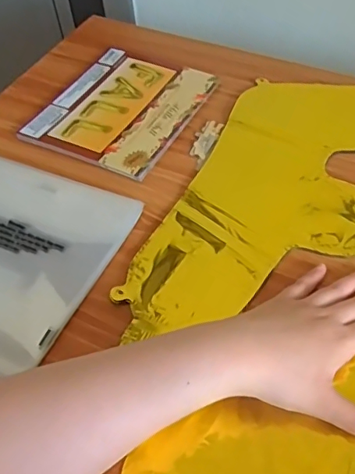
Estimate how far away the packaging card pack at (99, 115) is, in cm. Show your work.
Opposite edges: (18, 135), (216, 79)
Actual span ≈ 24.3 cm
Span in pixels = √((216 - 18)² + (135 - 79)²) = 206 px
Focal length ≈ 520 px
Depth = focal length × actual span / span in pixels = 520 × 24.3 / 206 = 61.3 cm
